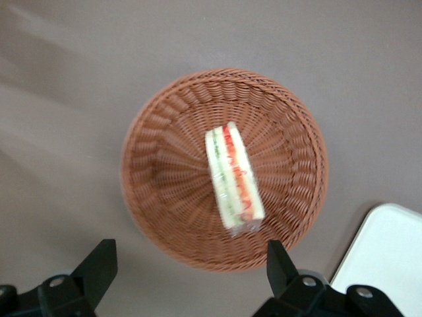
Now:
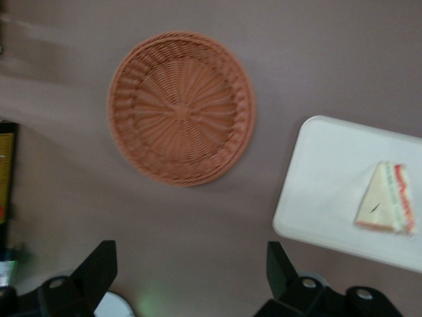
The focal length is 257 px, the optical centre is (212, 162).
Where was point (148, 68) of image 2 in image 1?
[187, 106]
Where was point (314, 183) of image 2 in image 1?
[369, 283]
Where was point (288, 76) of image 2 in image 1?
[363, 149]
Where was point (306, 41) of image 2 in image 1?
[394, 110]
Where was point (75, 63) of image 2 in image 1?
[84, 78]
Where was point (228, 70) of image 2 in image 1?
[296, 131]
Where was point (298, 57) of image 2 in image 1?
[380, 128]
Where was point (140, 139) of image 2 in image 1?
[158, 195]
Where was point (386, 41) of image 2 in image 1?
out of view
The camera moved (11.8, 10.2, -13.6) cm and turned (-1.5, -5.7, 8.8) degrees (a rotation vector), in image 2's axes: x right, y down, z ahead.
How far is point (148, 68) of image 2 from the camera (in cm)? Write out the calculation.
Same point in image 1: (187, 106)
Lens distortion: small
Without the rotation = (187, 106) rotated by (1.5, 5.7, -8.8) degrees = (204, 102)
Shift in x = 204 - 148 = 56 px
Pixels from centre = 204 - 212 = -8 px
Depth = (focal length * move right - pixels from centre * move ahead) / shift = (257 * 11.8 - (-8) * (-13.6)) / 56 = (3032.6 - 108.8) / 56 = 2923.8 / 56 = 52.2 cm
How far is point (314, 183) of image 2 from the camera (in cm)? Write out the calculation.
Same point in image 1: (369, 283)
Lens distortion: small
Without the rotation = (369, 283) rotated by (1.5, 5.7, -8.8) degrees = (422, 255)
Shift in x = 422 - 314 = 108 px
Pixels from centre = 422 - 212 = 210 px
Depth = (focal length * move right - pixels from centre * move ahead) / shift = (257 * 11.8 - 210 * (-13.6)) / 108 = (3032.6 - (-2856)) / 108 = 5888.6 / 108 = 54.5 cm
